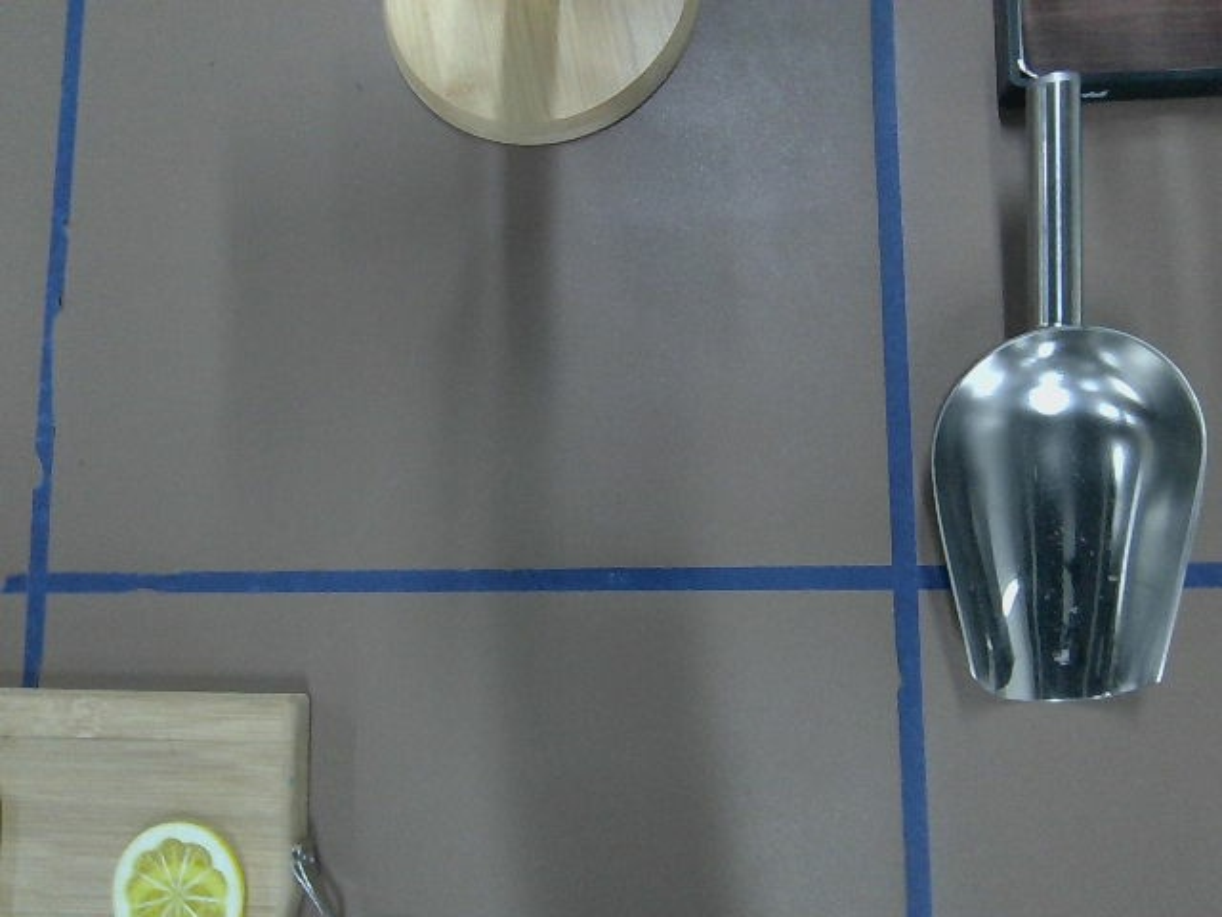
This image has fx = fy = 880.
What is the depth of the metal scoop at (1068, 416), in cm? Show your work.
True span ≈ 23.7 cm
Edges: (1068, 73), (1068, 698)
Span in the image = 698 − 73 = 625 px
Distance = focal length × true span / span in the image = 880 × 23.7 / 625 = 33.4 cm
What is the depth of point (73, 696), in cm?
39.6
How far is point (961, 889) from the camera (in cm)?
35.6
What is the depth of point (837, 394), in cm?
38.3
